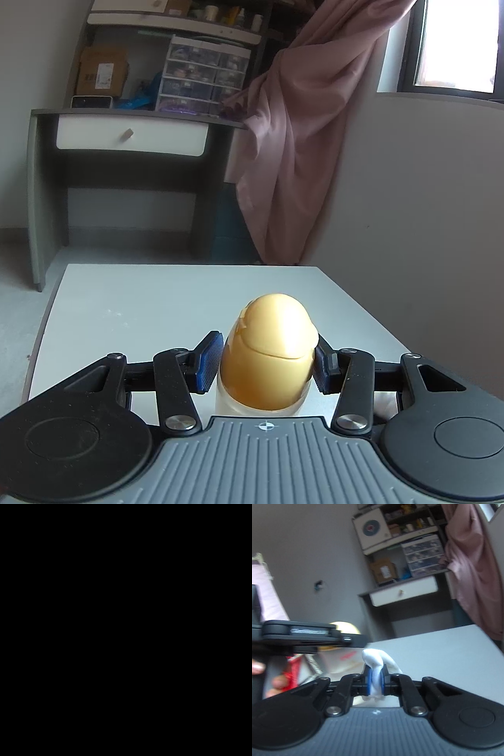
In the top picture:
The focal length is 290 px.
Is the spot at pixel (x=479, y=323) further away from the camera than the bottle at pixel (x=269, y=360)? yep
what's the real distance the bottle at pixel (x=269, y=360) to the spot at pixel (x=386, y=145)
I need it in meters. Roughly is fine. 0.95 m
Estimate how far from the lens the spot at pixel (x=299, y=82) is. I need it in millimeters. 998 mm
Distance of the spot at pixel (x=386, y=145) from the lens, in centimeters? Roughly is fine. 84 cm
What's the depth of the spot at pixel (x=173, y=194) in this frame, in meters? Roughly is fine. 1.56 m
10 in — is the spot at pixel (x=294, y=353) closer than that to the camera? yep
